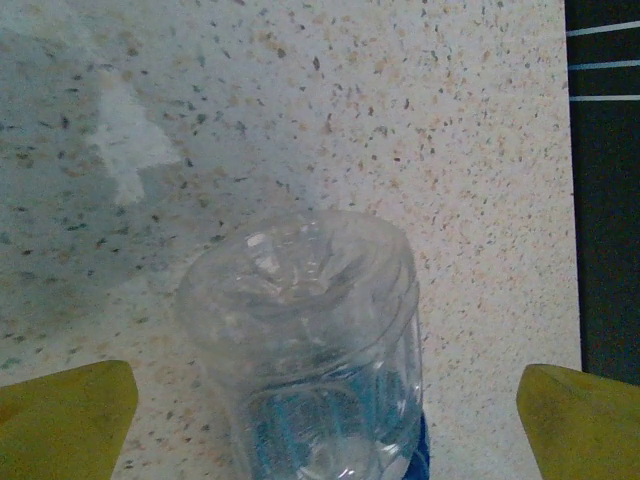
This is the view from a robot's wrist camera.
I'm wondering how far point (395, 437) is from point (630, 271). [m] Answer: 0.253 m
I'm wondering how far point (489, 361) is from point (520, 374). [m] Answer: 0.059 m
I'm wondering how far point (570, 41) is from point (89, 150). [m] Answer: 0.234 m
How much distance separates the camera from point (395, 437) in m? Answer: 0.112 m
